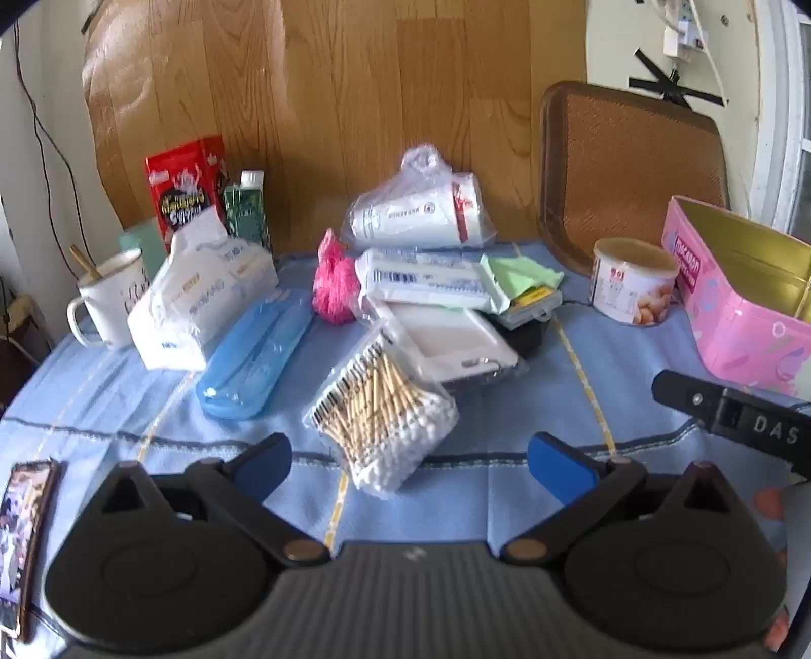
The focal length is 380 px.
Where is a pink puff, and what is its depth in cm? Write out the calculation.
Pixel: (332, 289)
Endpoints: (331, 324), (342, 244)
Size in the image = sqrt((342 - 331)^2 + (324 - 244)^2) = 81 px
Physical size ≈ 6.9 cm
Distance from the camera = focal length * physical size / size in the image = 380 * 6.9 / 81 = 32.4 cm
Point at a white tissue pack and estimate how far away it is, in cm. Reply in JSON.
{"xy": [198, 299], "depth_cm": 27.5}
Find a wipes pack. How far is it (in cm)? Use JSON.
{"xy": [426, 277], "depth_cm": 26.6}
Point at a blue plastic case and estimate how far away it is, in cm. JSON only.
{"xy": [254, 355], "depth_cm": 25.5}
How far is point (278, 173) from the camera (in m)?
0.471
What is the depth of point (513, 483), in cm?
18.8
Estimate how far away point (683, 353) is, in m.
0.256
